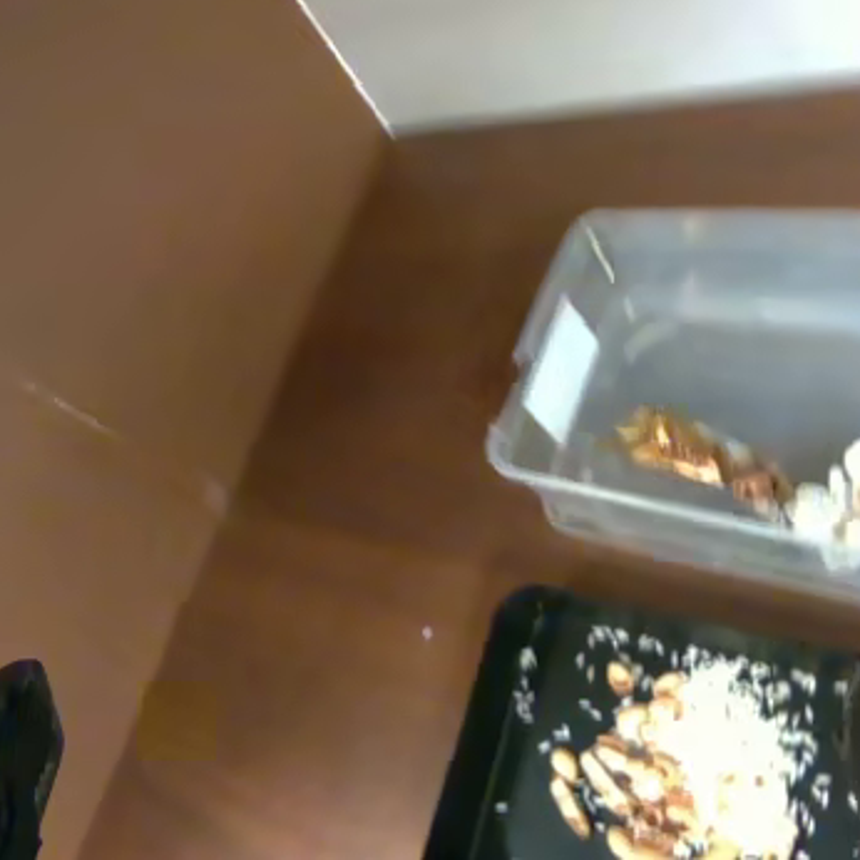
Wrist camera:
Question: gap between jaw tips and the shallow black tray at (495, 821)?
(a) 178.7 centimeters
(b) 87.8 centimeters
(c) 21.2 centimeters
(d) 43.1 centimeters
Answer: d

